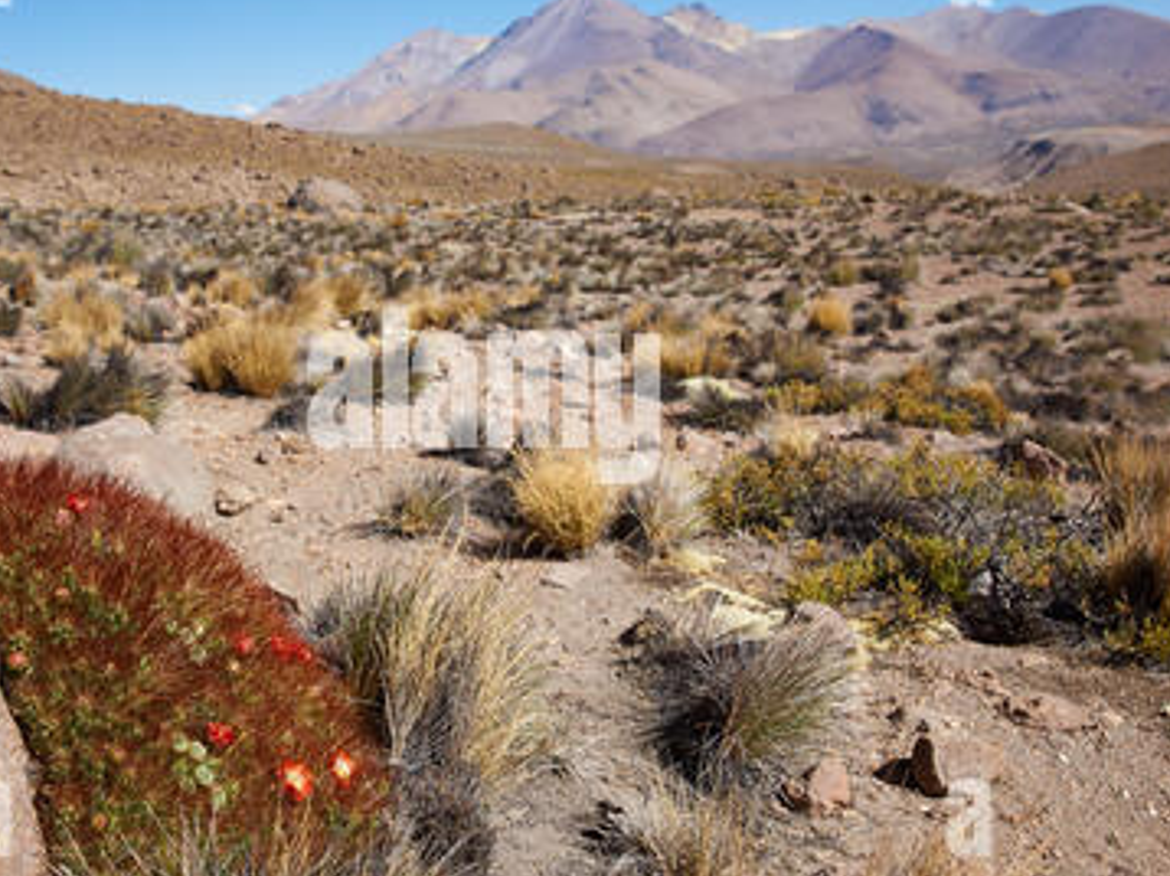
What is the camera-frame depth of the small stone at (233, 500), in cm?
537.5
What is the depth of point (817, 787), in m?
3.00
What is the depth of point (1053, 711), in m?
3.45
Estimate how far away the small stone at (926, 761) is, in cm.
307.2
